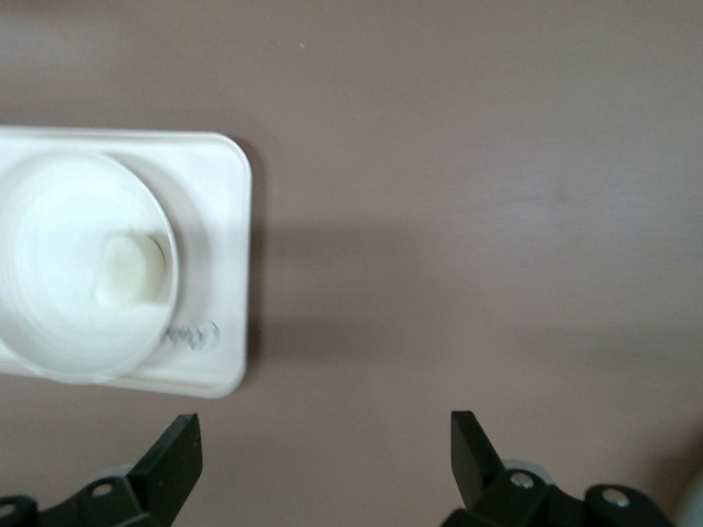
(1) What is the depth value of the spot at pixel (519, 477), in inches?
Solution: approx. 4.1 in
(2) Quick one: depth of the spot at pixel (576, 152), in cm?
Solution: approx. 31.4 cm
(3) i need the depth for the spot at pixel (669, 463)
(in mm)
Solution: approx. 324 mm
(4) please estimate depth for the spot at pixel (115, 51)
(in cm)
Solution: approx. 36.2 cm
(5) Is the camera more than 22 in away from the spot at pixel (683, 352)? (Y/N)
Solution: N
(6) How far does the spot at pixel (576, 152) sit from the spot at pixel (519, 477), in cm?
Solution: approx. 28.0 cm
